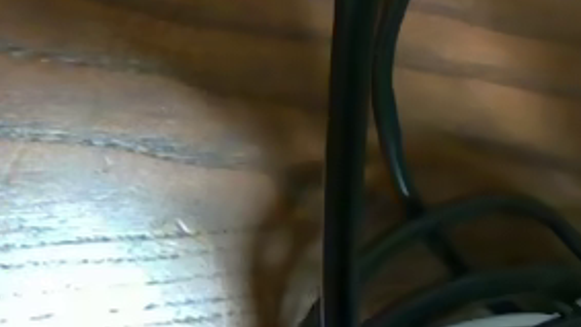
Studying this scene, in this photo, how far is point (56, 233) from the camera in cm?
13.2

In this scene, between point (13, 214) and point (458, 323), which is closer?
point (13, 214)

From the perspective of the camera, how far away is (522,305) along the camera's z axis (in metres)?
0.17

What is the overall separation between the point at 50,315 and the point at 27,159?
0.03 metres

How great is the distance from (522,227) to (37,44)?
11.8 centimetres

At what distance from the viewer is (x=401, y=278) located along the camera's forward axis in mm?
159

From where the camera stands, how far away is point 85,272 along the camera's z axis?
136mm

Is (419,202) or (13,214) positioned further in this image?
(419,202)

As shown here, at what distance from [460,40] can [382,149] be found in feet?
0.10

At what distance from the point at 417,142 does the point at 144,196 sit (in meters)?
0.06

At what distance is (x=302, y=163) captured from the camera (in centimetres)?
14.2

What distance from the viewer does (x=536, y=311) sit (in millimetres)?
170

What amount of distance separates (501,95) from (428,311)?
2.14 inches

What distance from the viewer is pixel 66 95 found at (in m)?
0.12

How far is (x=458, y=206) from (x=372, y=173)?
0.079ft

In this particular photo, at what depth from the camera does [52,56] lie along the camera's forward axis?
121 millimetres

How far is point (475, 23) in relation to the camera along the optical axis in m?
0.14

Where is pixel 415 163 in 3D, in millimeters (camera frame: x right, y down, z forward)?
(29, 0, 150)

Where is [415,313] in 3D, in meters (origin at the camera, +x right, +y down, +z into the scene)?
(0.031, 0.036, 0.159)

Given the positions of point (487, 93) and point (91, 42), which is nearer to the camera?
point (91, 42)

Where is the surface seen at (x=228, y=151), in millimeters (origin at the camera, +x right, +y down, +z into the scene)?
(-12, -2, 136)
